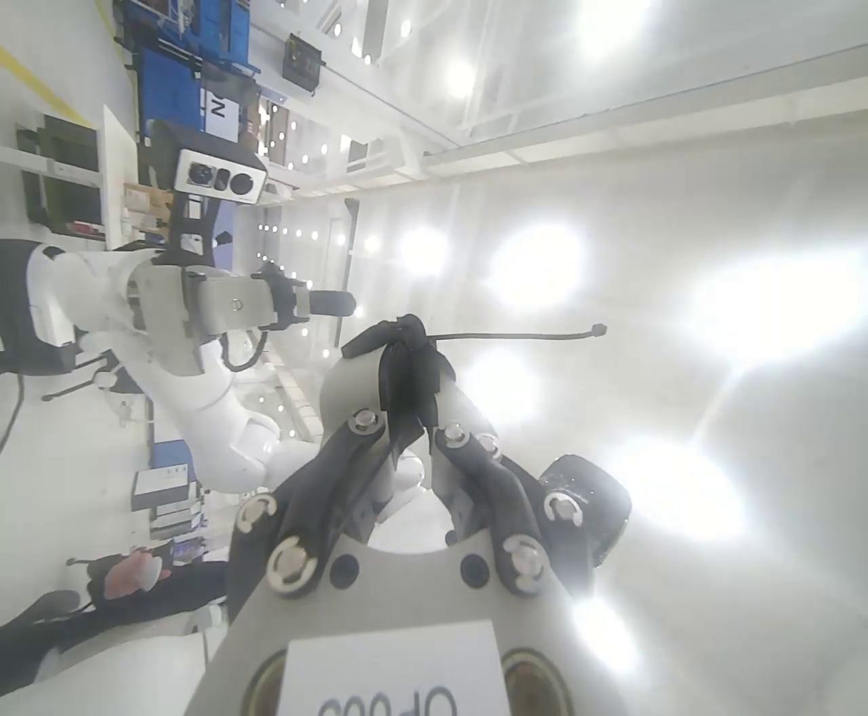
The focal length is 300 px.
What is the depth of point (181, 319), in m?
0.214
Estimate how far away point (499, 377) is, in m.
4.826
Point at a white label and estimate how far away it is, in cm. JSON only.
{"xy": [444, 670], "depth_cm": 4.7}
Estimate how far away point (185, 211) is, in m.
0.242
